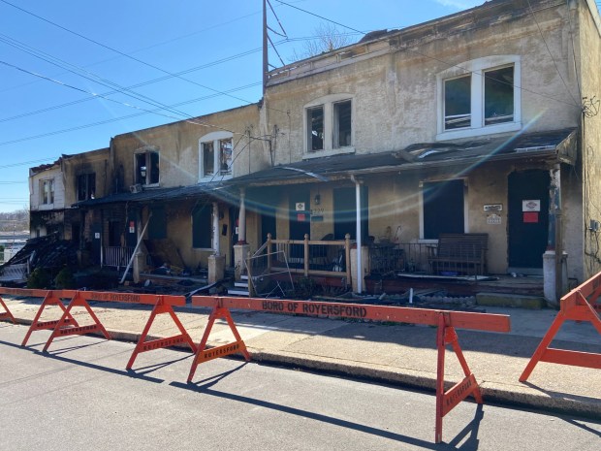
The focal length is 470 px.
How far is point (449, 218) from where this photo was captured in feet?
38.7

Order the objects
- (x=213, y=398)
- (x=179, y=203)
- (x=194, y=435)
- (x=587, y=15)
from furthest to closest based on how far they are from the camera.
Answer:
(x=179, y=203) > (x=587, y=15) > (x=213, y=398) > (x=194, y=435)

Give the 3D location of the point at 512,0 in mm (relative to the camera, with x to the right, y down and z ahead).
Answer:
(4846, -5146, 10820)

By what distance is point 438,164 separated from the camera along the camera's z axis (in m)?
9.62

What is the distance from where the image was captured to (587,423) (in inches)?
170

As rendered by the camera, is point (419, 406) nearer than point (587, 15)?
Yes

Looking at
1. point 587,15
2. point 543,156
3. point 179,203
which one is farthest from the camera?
point 179,203

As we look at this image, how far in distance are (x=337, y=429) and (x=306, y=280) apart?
774cm

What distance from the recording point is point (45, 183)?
2609 cm

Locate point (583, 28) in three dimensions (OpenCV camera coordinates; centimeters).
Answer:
(613, -427, 1027)

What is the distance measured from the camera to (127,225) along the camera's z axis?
20.1m

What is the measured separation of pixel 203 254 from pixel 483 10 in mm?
12057

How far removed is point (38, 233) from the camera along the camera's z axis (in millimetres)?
26000

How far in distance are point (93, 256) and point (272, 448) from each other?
66.1 feet

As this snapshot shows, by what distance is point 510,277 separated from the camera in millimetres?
10461

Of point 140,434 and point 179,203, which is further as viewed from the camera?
point 179,203

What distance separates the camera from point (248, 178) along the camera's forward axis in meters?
13.3

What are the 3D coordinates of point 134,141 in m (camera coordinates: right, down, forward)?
(-7.24, -3.67, 20.59)

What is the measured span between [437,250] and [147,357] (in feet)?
23.7

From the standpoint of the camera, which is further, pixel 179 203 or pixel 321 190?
pixel 179 203

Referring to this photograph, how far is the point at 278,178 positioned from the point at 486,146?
200 inches

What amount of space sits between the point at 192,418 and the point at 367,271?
7.43 m

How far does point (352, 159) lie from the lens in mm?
13031
